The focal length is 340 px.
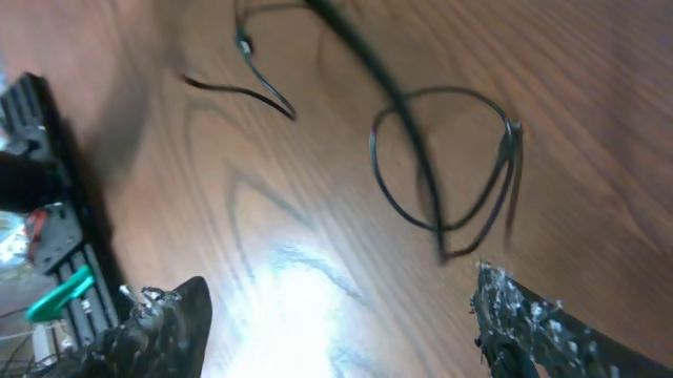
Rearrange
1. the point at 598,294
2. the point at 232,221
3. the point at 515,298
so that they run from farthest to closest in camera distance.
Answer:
the point at 232,221
the point at 598,294
the point at 515,298

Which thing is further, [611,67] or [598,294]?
[611,67]

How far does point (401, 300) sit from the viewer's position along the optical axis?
0.27 meters

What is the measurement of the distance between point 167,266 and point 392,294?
0.23 metres

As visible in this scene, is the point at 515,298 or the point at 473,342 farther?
the point at 473,342

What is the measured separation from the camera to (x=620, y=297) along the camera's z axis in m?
0.22

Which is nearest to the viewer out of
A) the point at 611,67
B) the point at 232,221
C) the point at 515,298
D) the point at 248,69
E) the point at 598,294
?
the point at 515,298

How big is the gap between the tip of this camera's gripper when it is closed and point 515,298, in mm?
46

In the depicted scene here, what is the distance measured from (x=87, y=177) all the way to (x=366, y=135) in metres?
0.35

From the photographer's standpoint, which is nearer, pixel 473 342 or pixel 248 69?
pixel 473 342

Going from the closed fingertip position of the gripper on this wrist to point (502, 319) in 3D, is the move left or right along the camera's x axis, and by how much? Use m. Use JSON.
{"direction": "right", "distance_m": 0.040}

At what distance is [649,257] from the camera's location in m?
0.22

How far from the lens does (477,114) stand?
0.28m

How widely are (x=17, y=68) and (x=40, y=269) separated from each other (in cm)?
35.6

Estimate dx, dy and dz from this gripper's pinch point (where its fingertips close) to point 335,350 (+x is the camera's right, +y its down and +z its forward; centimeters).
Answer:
(0.2, 9.6, 17.8)

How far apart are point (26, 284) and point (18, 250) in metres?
0.04

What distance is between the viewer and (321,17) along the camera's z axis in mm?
355

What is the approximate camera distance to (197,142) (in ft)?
1.21

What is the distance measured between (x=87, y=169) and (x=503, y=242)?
1.516ft

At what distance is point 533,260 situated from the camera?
0.24 meters

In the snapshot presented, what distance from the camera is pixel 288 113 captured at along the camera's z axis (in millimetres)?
340

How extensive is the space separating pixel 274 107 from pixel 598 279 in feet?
0.99

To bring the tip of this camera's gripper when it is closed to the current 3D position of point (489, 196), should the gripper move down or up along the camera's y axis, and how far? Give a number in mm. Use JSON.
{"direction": "up", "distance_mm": 28}

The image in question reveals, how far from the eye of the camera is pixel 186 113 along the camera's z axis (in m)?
0.38

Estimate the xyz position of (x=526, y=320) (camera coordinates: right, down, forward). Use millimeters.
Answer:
(41, 28, 71)

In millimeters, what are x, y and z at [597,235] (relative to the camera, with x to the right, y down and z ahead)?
(184, 34, 236)

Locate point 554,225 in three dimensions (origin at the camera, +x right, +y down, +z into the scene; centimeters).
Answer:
(16.0, 2.7, 24.5)
